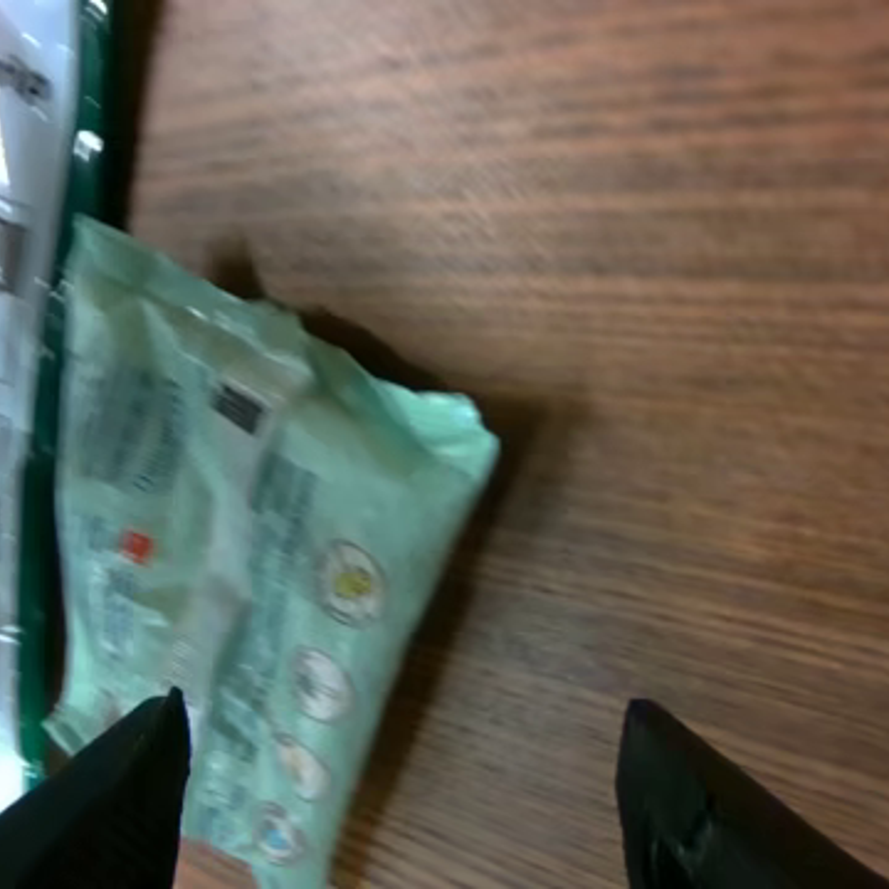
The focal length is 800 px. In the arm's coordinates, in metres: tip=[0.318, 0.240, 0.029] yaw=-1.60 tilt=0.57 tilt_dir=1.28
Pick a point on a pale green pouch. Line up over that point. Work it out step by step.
Pale green pouch: at (270, 477)
Going straight down, the gripper lands at: (536, 600)
Offset right in the picture ≈ -0.036 m
Offset up in the picture ≈ 0.021 m
Picture right, in the arm's axes = (cos(yaw), sin(yaw)) = (cos(-1.60), sin(-1.60)) = (-0.029, -1.000)
Picture up, in the arm's axes = (-sin(yaw), cos(yaw)) = (1.000, -0.029)
Move = offset right · picture right + offset up · picture up = -0.036 · (-0.029, -1.000) + 0.021 · (1.000, -0.029) = (0.022, 0.035) m
Target = tip + move = (0.318, 0.240) + (0.022, 0.035) = (0.340, 0.275) m
Length of the move = √(0.022² + 0.035²) = 0.041 m
Lined up before the move (within 0.02 m)? 0.041 ≥ 0.02, so no
